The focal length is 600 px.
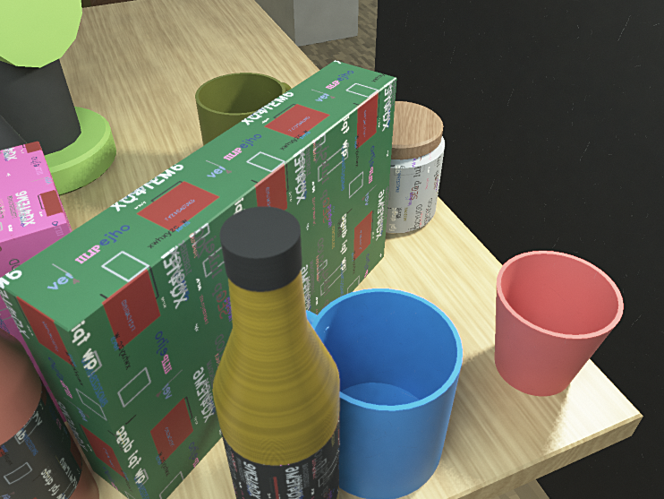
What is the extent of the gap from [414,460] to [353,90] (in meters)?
0.25

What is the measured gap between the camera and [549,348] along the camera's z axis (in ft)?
1.29

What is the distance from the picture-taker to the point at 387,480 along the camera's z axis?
36.8cm

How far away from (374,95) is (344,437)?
227 millimetres

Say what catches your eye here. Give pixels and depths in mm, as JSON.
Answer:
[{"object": "mug", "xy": [390, 369], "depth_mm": 434}, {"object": "cup", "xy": [554, 307], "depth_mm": 461}, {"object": "box", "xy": [164, 279], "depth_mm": 300}, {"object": "bottle", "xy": [275, 375], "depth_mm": 252}]

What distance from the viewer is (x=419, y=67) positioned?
46.12 inches

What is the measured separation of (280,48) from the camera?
2.954 ft

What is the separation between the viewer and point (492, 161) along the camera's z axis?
1028 millimetres

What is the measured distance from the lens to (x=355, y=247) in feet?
1.61

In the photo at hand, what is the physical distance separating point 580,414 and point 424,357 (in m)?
0.13

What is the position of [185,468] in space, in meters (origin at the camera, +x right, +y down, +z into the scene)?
(-0.095, 0.142, 0.391)

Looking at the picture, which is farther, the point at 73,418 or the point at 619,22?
the point at 619,22

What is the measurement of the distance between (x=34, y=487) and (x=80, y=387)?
68 millimetres

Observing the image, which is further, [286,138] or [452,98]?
[452,98]

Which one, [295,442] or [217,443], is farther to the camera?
[217,443]

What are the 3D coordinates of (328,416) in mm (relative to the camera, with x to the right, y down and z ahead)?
(-1, 76, 276)

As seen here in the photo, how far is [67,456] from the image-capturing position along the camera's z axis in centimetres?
33.7

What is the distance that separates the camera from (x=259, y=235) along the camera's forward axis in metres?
0.22
